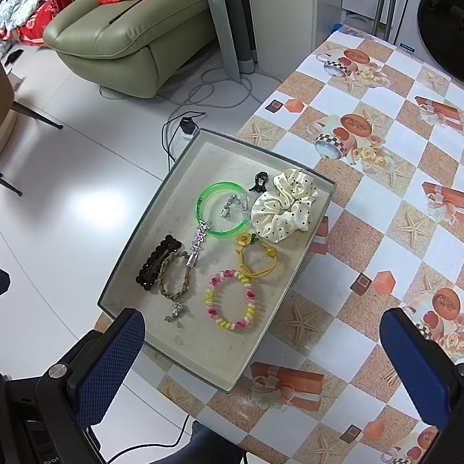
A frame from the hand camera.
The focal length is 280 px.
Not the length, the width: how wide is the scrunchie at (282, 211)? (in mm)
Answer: 68 mm
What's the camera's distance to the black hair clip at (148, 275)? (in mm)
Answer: 349 mm
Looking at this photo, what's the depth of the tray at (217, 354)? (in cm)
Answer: 32.3 cm
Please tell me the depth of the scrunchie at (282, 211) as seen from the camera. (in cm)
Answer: 35.8 cm
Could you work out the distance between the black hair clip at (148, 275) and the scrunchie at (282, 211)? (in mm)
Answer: 196 mm
